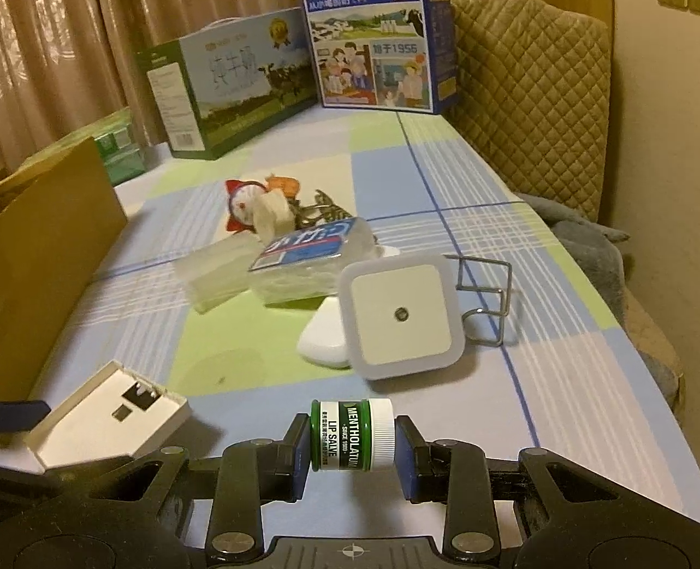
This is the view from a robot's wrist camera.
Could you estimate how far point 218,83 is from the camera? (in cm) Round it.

About 54 centimeters.

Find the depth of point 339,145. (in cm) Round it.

About 54 centimeters.

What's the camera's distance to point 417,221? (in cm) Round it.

About 36 centimeters.

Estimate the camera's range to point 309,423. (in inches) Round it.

About 5 inches.

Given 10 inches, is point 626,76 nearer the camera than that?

Nope.

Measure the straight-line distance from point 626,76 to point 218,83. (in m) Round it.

About 0.80 meters.

